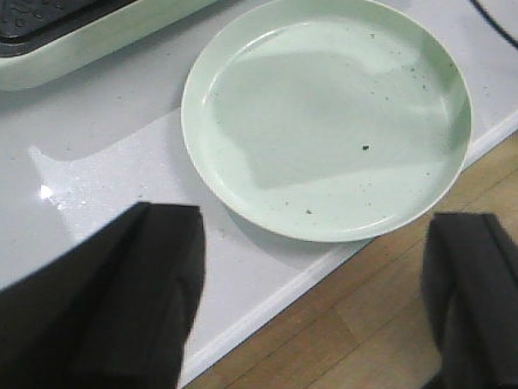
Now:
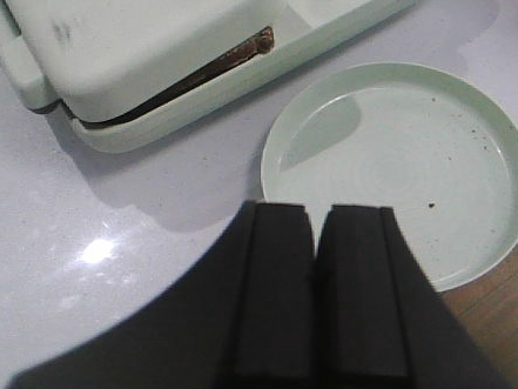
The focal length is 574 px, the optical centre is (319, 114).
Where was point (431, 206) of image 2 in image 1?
[365, 148]
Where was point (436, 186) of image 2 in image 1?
[371, 127]
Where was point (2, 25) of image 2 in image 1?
out of view
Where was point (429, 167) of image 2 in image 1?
[364, 107]
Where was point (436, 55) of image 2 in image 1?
out of view
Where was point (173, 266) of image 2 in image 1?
[81, 215]
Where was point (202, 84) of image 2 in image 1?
[111, 13]
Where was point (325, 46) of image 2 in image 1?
out of view
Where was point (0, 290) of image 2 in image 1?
out of view
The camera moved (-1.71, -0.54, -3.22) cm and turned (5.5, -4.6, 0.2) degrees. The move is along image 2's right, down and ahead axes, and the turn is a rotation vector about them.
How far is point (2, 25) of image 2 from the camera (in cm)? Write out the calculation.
Same point in image 1: out of view, so can't triangulate
Estimated depth ≈ 40.5 cm
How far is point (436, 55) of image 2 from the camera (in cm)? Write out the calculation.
Same point in image 1: out of view, so can't triangulate
Estimated depth ≈ 48.3 cm
